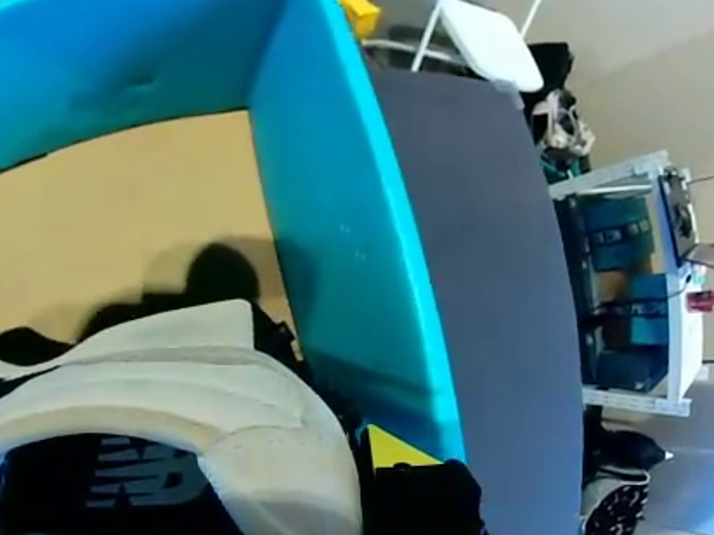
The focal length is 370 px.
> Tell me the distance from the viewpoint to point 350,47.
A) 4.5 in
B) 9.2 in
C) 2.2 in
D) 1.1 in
A
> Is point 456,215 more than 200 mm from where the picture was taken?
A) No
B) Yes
B
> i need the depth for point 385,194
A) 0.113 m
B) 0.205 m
A
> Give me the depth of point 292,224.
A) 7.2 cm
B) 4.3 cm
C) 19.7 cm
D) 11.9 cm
C
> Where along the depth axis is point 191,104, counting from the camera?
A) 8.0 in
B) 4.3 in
A
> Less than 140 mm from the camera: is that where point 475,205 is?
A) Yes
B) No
B
